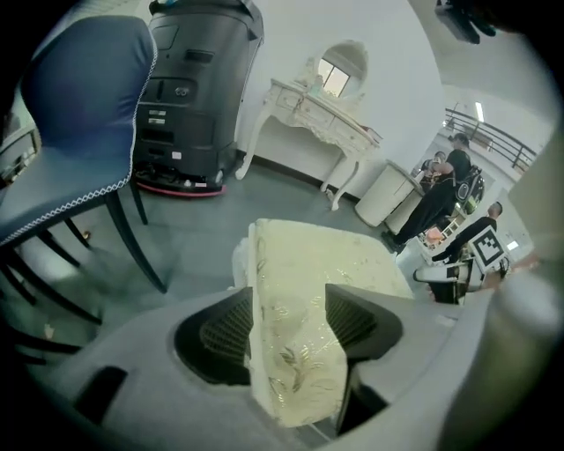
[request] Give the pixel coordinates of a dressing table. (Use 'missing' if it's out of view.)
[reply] (322,110)
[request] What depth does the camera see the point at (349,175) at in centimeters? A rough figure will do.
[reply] Approximately 157 centimetres
